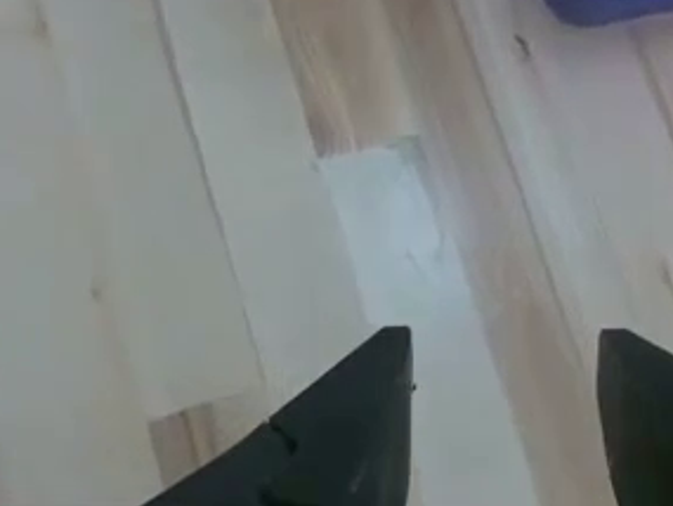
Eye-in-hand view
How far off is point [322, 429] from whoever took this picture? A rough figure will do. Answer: Around 3 inches
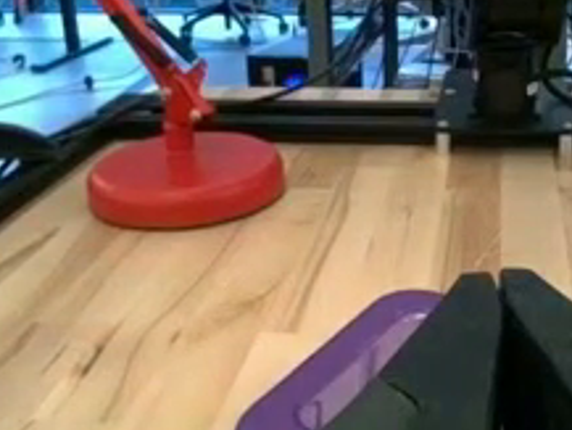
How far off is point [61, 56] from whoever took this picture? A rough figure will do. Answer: Around 181 inches
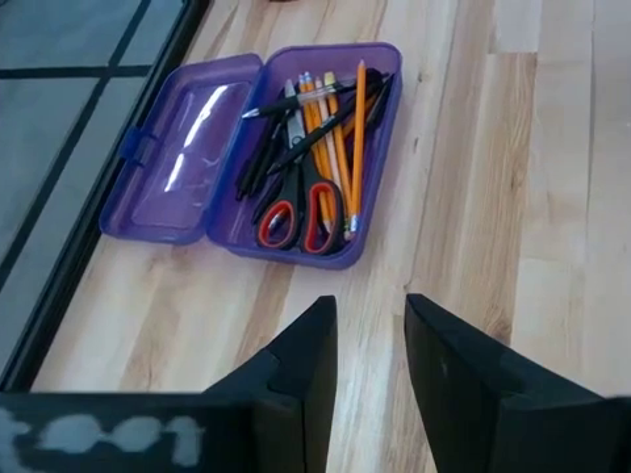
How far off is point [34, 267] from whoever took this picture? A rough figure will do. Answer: Around 68 inches
